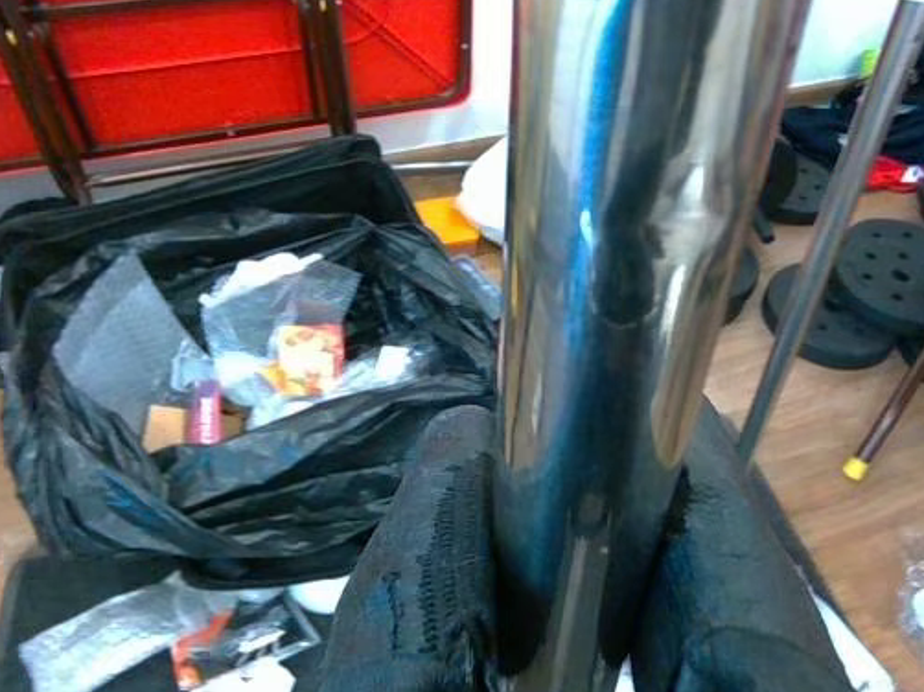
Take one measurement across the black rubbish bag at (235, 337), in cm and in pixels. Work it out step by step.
Actual size ≈ 45.6 cm
Edge pixels: (194, 181), (300, 578)
Size in the image = √((300 − 194)² + (578 − 181)²) = 411 px
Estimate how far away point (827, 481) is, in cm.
95.9
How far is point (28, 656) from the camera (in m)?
0.752
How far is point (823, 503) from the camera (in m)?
0.938
